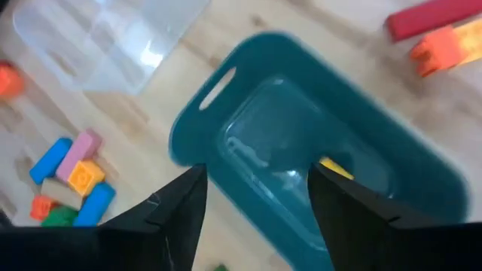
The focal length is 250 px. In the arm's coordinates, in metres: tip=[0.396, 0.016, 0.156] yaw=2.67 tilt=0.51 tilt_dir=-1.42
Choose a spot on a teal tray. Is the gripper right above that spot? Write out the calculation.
Teal tray: at (288, 116)
Spot straight below the gripper: (296, 158)
Offset right in the image ≈ -0.008 m
Offset up in the image ≈ 0.045 m
Image right, in the arm's axes = (cos(yaw), sin(yaw)) = (cos(2.67), sin(2.67)) = (-0.891, 0.454)
Image up, in the arm's axes = (-sin(yaw), cos(yaw)) = (-0.454, -0.891)
Move = offset right × image right + offset up × image up = -0.008 × (-0.891, 0.454) + 0.045 × (-0.454, -0.891) = (-0.013, -0.044) m
New position = tip + move = (0.396, 0.016) + (-0.013, -0.044) = (0.383, -0.028) m
Length of the move = √((-0.013)² + (-0.044)²) = 0.046 m
Lined up (within 0.02 m)? 0.046 ≥ 0.02, so no
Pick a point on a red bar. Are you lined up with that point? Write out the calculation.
Red bar: at (437, 13)
Spot straight below the gripper: (296, 158)
Offset right in the image ≈ 0.128 m
Offset up in the image ≈ 0.132 m
Image right, in the arm's axes = (cos(yaw), sin(yaw)) = (cos(2.67), sin(2.67)) = (-0.891, 0.454)
Image up, in the arm's axes = (-sin(yaw), cos(yaw)) = (-0.454, -0.891)
Move = offset right × image right + offset up × image up = 0.128 × (-0.891, 0.454) + 0.132 × (-0.454, -0.891) = (-0.174, -0.060) m
New position = tip + move = (0.396, 0.016) + (-0.174, -0.060) = (0.222, -0.044) m
Length of the move = √((-0.174)² + (-0.060)²) = 0.184 m
Lined up (within 0.02 m)? 0.184 ≥ 0.02, so no
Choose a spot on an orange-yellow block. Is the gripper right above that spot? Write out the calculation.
Orange-yellow block: at (87, 175)
Spot straight below the gripper: (296, 158)
Offset right in the image ≈ -0.261 m
Offset up in the image ≈ -0.025 m
Image right, in the arm's axes = (cos(yaw), sin(yaw)) = (cos(2.67), sin(2.67)) = (-0.891, 0.454)
Image up, in the arm's axes = (-sin(yaw), cos(yaw)) = (-0.454, -0.891)
Move = offset right × image right + offset up × image up = -0.261 × (-0.891, 0.454) + (-0.025) × (-0.454, -0.891) = (0.244, -0.096) m
New position = tip + move = (0.396, 0.016) + (0.244, -0.096) = (0.640, -0.080) m
Length of the move = √(0.244² + (-0.096)²) = 0.262 m
Lined up (within 0.02 m)? 0.262 ≥ 0.02, so no
